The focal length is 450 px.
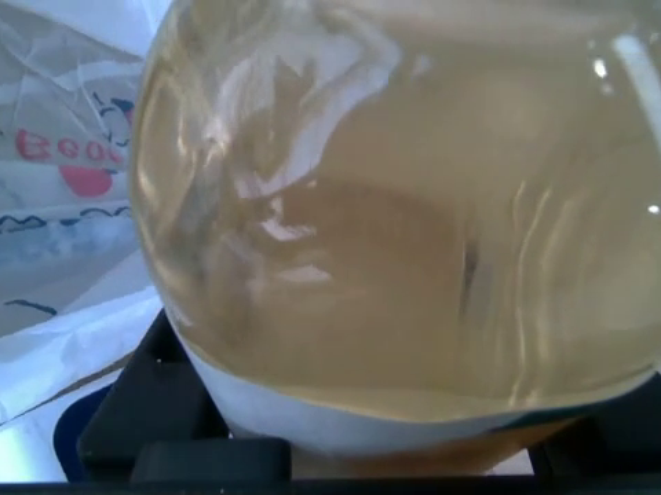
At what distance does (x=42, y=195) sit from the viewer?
212mm

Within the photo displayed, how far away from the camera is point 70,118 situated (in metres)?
0.243

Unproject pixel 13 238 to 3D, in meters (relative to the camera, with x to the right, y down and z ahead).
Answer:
(-0.139, -0.004, 0.191)

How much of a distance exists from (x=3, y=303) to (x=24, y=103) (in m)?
0.116

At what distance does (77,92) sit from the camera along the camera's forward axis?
9.95 inches

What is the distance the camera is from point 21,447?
12.6cm

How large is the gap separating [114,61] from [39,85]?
52 mm

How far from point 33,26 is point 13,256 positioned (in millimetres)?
141

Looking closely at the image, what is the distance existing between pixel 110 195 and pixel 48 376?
0.422 feet

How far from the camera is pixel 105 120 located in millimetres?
259

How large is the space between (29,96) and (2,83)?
1.3 cm

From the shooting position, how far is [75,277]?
0.627 feet

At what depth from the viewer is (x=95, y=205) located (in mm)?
228

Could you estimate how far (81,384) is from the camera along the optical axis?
143 millimetres

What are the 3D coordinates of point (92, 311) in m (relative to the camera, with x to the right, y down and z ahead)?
(-0.077, 0.021, 0.143)

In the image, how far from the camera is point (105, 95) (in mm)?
267

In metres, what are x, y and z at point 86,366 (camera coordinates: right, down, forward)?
(-0.078, 0.038, 0.140)
